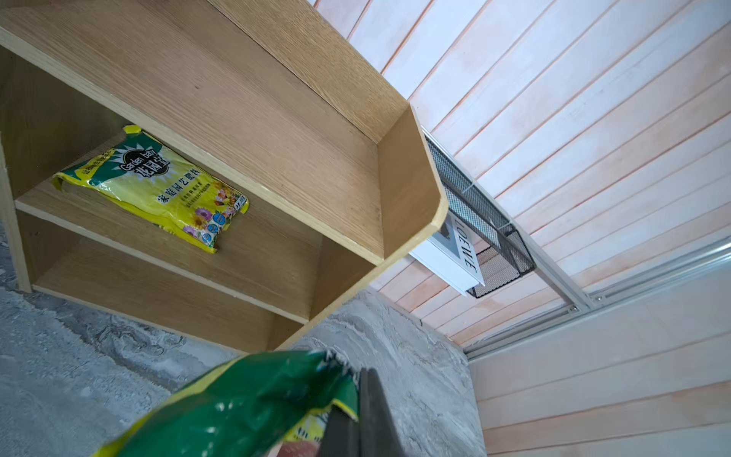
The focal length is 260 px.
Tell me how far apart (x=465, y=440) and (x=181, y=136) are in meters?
0.820

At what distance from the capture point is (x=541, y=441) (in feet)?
2.104

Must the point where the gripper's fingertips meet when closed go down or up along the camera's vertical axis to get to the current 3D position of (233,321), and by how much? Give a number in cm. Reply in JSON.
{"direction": "down", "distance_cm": 8.8}

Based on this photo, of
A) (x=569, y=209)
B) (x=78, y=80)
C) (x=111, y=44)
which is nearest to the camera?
(x=78, y=80)

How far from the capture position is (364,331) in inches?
24.44

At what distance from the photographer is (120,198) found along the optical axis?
0.835ft

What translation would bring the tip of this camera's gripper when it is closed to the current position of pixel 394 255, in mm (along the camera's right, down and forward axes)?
(34, -30, 156)

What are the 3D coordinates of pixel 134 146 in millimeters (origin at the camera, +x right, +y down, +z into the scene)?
(-254, -93, 288)

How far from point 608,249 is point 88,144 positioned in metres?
0.949

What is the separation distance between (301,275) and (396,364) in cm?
39.5

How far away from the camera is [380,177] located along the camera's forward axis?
0.359m

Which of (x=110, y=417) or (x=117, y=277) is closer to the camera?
(x=110, y=417)

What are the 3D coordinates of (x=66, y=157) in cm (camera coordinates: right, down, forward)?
(-28.4, -7.0, 24.8)

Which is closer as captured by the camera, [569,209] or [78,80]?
[78,80]

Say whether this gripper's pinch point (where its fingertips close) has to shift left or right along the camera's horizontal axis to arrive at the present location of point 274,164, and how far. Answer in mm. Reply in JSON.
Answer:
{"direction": "left", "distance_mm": 76}

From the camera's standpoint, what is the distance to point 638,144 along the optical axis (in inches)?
18.53

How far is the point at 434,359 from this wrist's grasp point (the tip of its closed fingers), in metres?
0.729

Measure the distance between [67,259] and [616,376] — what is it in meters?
1.060

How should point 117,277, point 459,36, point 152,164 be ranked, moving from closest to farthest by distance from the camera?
point 152,164 → point 117,277 → point 459,36

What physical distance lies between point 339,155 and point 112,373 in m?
0.385

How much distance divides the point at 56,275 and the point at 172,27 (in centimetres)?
32.2

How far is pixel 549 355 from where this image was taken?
2.350 ft

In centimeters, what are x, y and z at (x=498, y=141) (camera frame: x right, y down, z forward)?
(26.3, -16.4, 48.3)

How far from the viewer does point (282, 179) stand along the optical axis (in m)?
0.226

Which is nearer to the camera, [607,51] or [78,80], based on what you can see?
[78,80]

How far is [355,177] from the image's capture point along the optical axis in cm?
31.7

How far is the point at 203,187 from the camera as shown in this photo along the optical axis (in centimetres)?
31.6
